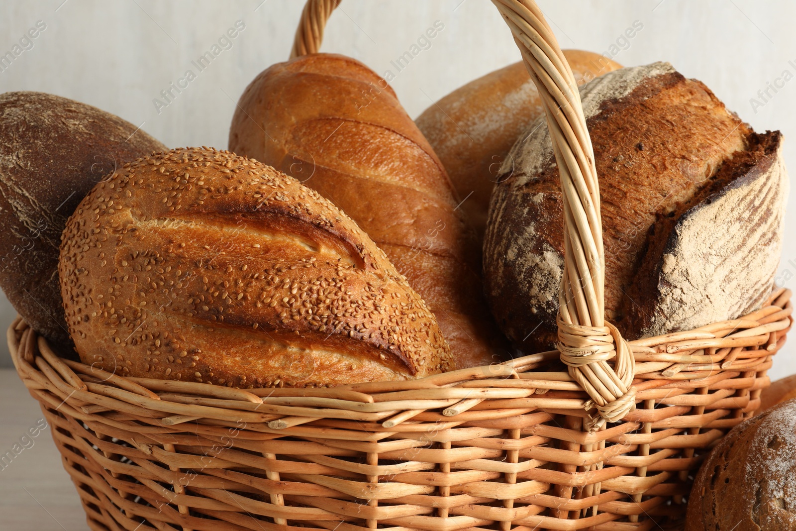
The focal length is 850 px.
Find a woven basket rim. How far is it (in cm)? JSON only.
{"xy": [425, 394], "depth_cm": 42.5}
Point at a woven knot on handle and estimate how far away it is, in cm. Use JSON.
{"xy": [599, 370], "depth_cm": 43.7}
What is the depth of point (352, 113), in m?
0.61
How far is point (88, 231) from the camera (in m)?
0.50
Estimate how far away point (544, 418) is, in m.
0.45
